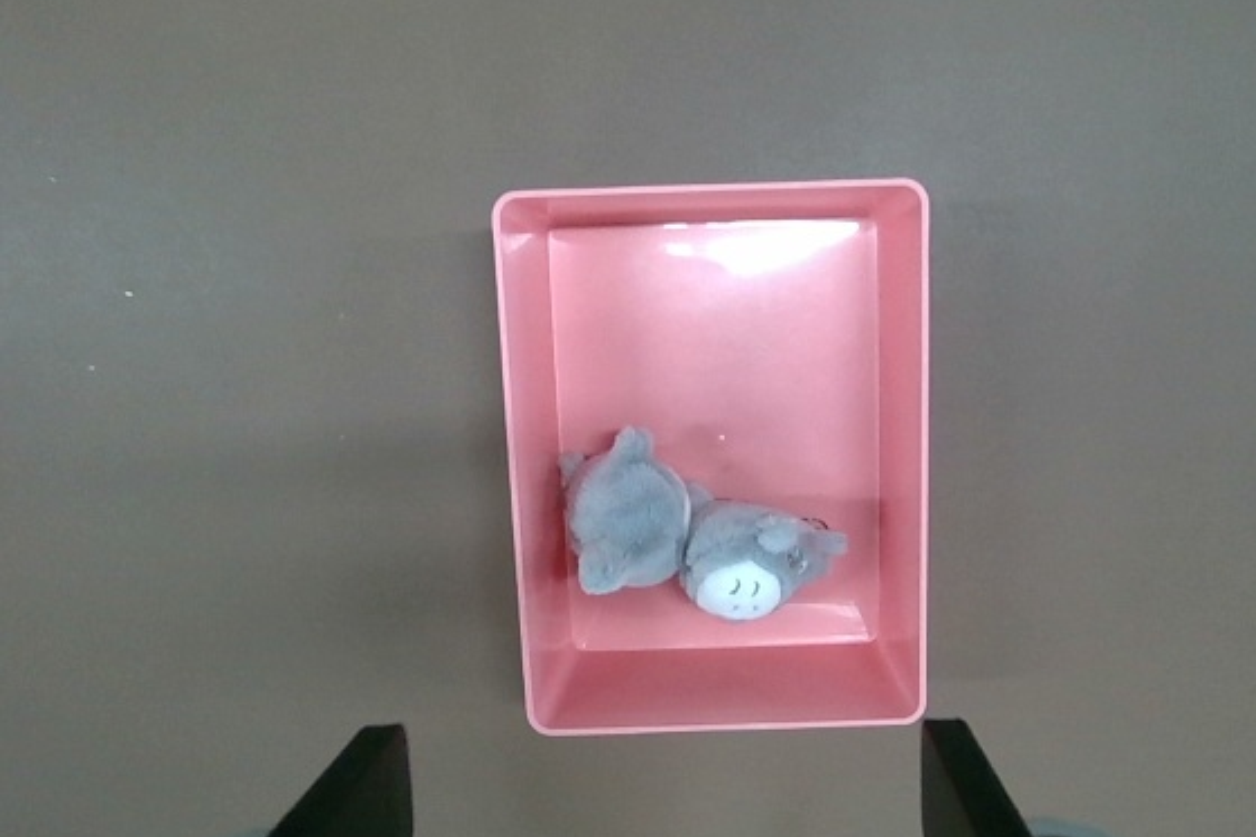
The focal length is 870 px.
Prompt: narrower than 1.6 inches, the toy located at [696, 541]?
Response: No

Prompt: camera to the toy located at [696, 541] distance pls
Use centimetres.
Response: Maybe 54.8 centimetres.

